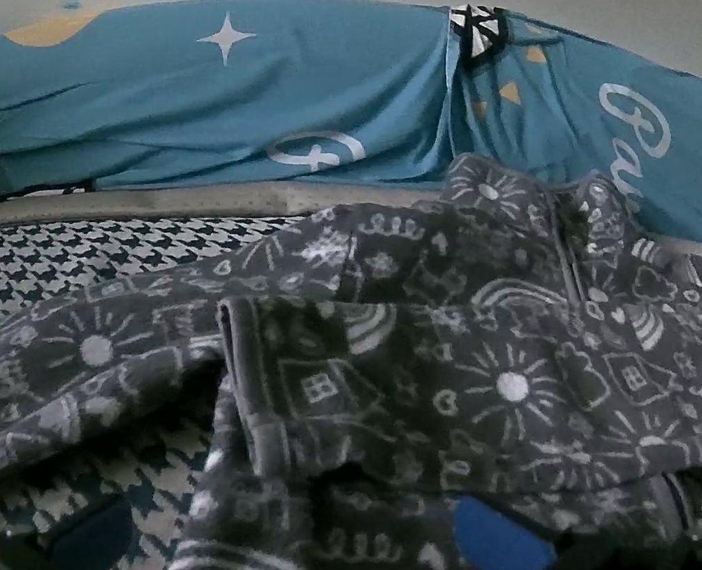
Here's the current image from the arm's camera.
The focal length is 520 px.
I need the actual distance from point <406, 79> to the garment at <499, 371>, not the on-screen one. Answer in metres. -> Roughly 0.258 m
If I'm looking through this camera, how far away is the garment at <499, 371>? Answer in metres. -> Roughly 0.249 m
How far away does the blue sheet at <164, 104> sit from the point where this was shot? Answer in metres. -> Roughly 0.395 m
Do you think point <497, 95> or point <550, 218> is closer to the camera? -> Point <550, 218>
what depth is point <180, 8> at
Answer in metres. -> Roughly 0.394 m
